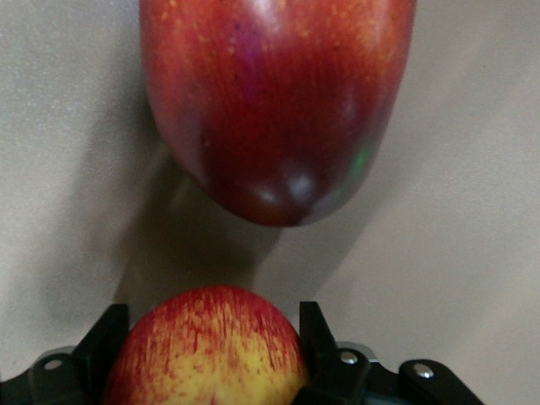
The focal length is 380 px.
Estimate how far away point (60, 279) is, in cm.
14.0
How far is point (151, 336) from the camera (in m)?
0.111
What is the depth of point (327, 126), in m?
0.079
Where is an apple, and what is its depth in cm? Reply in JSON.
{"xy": [214, 346], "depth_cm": 10.4}
